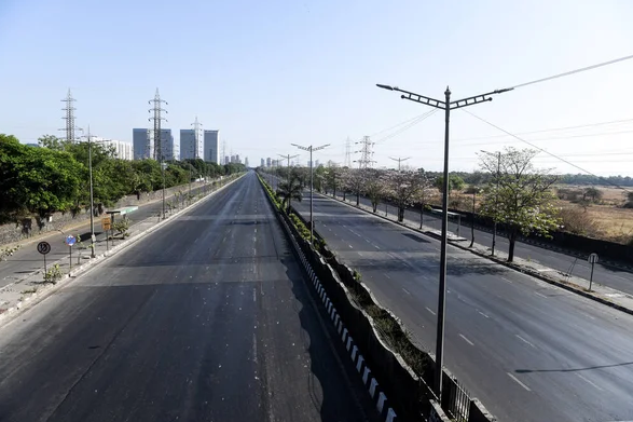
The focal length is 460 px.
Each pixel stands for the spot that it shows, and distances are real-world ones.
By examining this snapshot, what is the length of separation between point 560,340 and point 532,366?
3335 millimetres

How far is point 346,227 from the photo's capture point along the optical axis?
5110 cm

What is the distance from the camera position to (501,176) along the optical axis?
3440 centimetres

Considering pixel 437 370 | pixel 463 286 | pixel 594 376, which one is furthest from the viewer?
pixel 463 286

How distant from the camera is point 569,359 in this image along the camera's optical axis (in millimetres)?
15202

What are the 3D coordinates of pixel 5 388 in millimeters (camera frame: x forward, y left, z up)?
(11966, 8068, -4597)

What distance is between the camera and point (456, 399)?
1015cm

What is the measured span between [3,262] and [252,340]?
68.3ft

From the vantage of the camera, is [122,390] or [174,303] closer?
[122,390]

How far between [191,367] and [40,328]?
282 inches

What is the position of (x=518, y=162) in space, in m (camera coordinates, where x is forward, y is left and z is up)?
(34.21, -14.91, 3.58)

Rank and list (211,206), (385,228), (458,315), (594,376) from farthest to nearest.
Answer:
1. (211,206)
2. (385,228)
3. (458,315)
4. (594,376)

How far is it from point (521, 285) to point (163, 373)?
67.6 ft

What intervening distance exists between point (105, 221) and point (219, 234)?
11.2 m

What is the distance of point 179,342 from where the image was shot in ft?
50.7

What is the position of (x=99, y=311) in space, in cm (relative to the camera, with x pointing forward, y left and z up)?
(1889, 888, -411)

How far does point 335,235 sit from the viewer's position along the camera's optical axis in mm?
43754

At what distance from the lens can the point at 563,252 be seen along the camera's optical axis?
38.4 metres

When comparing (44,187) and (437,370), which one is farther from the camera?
(44,187)

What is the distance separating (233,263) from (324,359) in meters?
16.2

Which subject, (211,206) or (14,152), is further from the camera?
(211,206)

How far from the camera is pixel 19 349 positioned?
579 inches

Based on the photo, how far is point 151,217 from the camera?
56.1 meters
